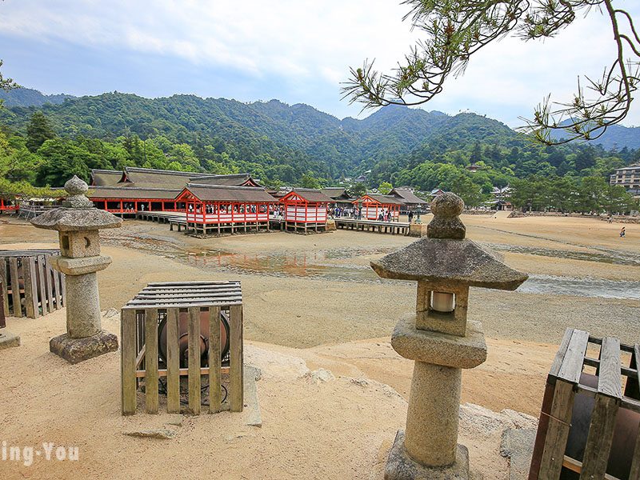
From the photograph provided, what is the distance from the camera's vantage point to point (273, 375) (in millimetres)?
4857

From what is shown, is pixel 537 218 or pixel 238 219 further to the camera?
pixel 537 218

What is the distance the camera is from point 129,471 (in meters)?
2.84

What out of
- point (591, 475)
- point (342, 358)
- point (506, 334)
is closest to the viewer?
point (591, 475)

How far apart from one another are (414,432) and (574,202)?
64103 mm

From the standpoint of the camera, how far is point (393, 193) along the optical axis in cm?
4766

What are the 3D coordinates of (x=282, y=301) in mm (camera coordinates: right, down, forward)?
(-1151, 1831, 10370)

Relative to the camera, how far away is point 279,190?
49656 millimetres

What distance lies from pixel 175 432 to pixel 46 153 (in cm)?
4825

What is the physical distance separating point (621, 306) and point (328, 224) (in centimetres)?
2250

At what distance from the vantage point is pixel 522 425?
4.14m

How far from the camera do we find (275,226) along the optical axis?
31928mm

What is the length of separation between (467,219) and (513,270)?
53.3 meters

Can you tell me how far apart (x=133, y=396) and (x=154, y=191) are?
122 ft

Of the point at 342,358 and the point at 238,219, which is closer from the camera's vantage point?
the point at 342,358

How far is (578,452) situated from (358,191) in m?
57.0

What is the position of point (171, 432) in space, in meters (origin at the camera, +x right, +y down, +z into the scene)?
(-1.43, 1.84, 3.28)

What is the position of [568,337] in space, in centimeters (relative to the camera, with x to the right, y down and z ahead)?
(211, 83, 304)

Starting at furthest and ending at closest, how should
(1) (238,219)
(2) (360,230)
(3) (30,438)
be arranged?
(2) (360,230)
(1) (238,219)
(3) (30,438)

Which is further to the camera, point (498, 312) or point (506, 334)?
point (498, 312)

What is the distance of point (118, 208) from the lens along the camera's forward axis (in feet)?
114

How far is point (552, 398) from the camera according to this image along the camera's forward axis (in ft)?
7.42

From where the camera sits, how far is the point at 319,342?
7.28 metres
